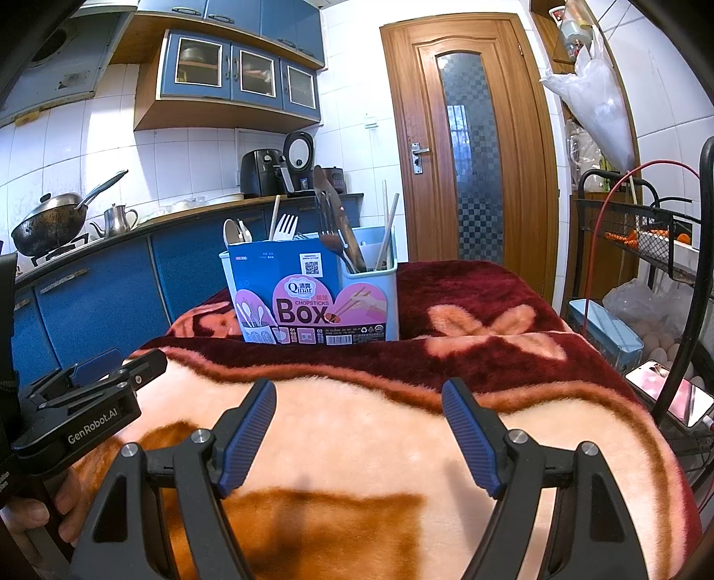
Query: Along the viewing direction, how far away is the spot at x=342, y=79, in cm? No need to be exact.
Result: 128
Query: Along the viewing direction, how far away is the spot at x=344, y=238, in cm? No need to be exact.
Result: 24
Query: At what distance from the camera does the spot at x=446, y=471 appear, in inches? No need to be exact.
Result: 5
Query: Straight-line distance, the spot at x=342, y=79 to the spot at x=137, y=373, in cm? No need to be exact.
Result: 188
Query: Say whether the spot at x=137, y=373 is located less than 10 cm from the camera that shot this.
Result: No
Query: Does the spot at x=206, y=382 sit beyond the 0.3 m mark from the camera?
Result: No
